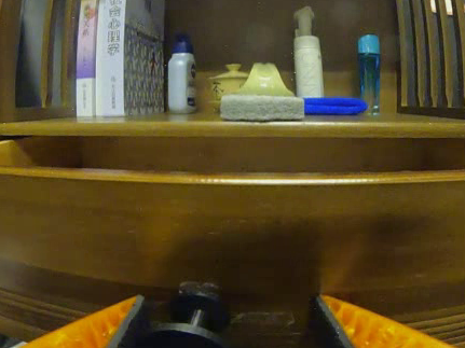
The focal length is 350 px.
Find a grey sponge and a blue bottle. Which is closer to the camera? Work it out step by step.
Grey sponge: pixel (244, 108), depth: about 29.9 cm
Blue bottle: pixel (368, 45), depth: about 50.4 cm
Comparison: 29.9 < 50.4
Closer to the camera: grey sponge
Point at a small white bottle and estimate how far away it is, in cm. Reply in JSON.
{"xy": [181, 61], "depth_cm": 51.5}
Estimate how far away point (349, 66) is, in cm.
61.2
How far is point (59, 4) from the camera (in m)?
0.434
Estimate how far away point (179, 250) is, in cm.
13.9
